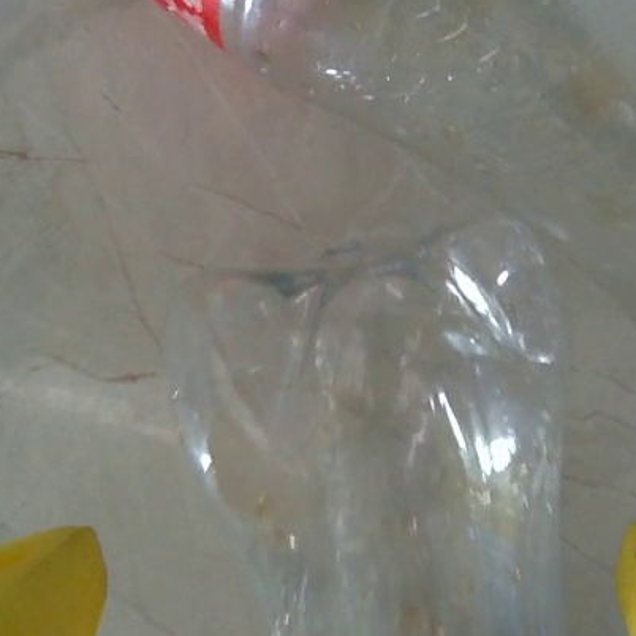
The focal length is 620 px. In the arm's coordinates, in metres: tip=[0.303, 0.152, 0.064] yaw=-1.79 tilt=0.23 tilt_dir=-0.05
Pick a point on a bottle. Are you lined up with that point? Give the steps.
Bottle: at (367, 399)
Where the gripper would land: (365, 423)
Error right in the image: about 0.001 m
Error up in the image: about 0.005 m
Image right, in the arm's axes = (cos(yaw), sin(yaw)) = (cos(-1.79), sin(-1.79)) = (-0.217, -0.976)
Image up, in the arm's axes = (-sin(yaw), cos(yaw)) = (0.976, -0.217)
Move = error right * image right + error up * image up = 0.001 * (-0.217, -0.976) + 0.005 * (0.976, -0.217) = (0.005, -0.002) m
Goal = tip + move = (0.303, 0.152) + (0.005, -0.002) = (0.308, 0.150) m
Distance to move = sqrt(0.005^2 + (-0.002)^2) = 0.005 m
Lined up (within 0.02 m)? 0.005 < 0.02, so yes
